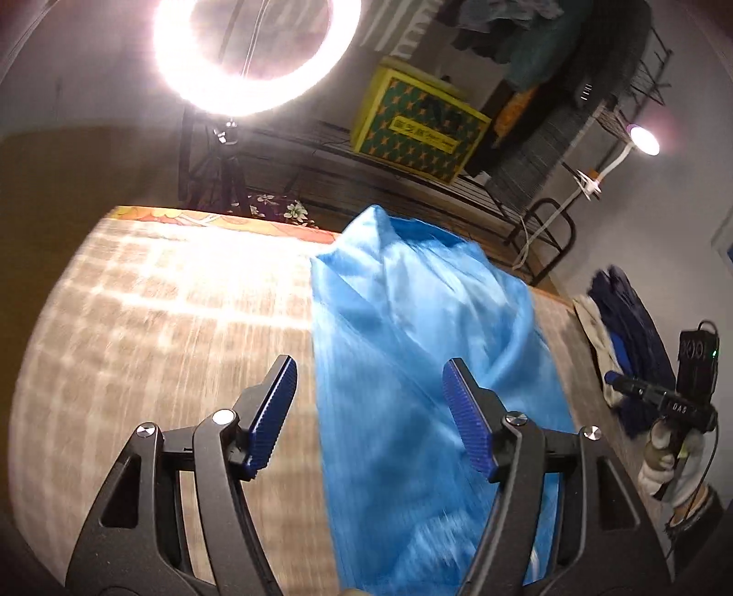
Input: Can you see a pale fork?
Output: no
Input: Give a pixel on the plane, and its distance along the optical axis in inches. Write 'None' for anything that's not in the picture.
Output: None
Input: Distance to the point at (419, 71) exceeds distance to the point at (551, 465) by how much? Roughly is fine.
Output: 22 inches
